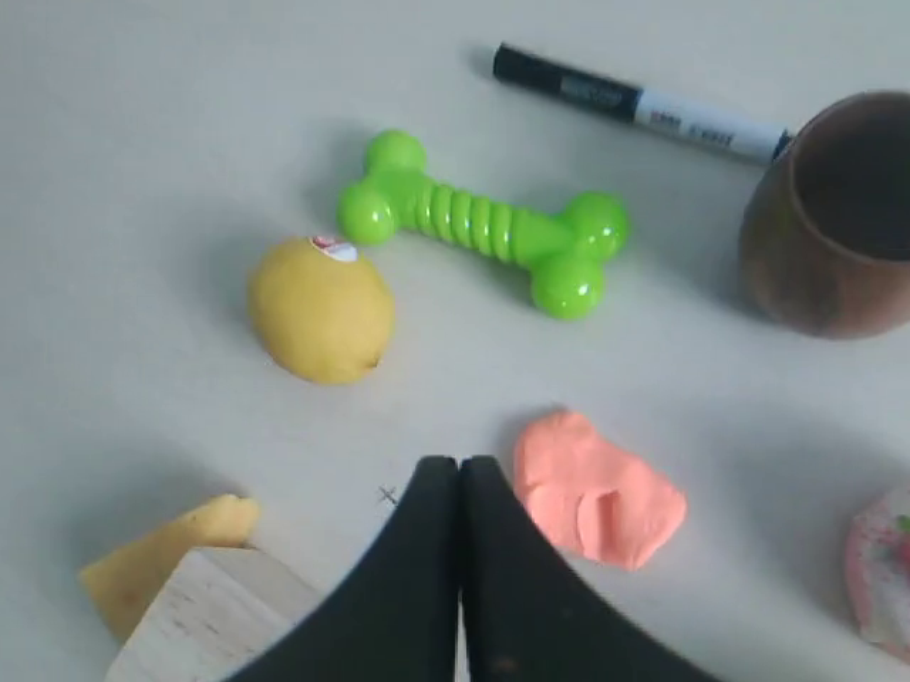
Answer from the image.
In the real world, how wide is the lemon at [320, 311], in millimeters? 68 mm
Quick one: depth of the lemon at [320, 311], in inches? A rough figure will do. 11 in
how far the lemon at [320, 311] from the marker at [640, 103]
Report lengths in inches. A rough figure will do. 7 in
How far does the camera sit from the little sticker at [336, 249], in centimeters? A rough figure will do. 30 cm
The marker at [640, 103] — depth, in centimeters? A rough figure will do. 32 cm
